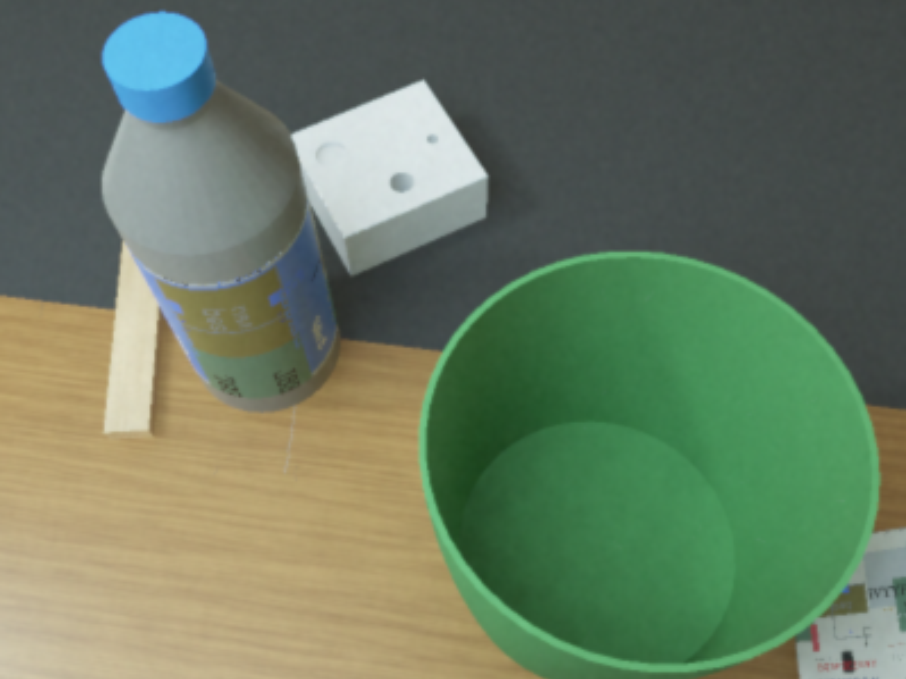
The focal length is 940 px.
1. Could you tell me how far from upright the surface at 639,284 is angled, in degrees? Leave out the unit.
3
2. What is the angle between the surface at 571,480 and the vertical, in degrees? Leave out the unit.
90
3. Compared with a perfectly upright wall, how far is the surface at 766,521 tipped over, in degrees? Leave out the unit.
7
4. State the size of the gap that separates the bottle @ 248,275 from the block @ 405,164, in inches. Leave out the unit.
0.8
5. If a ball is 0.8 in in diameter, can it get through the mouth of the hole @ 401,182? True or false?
False
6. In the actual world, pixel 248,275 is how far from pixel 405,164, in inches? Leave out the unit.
5.6
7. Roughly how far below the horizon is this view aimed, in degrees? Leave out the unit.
61
